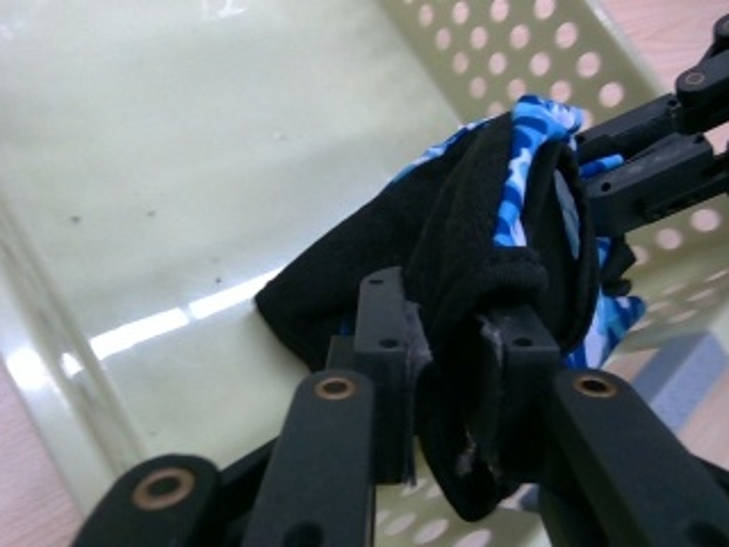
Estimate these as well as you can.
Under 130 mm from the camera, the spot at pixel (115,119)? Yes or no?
no
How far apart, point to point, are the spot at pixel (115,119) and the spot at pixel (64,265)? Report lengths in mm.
It's about 58 mm.
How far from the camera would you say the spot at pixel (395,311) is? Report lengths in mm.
The depth is 84 mm.
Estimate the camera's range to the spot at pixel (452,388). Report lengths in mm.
The spot at pixel (452,388) sits about 83 mm away.
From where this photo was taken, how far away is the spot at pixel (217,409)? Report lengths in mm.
157 mm.
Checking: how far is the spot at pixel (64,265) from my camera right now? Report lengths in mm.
Approximately 156 mm.
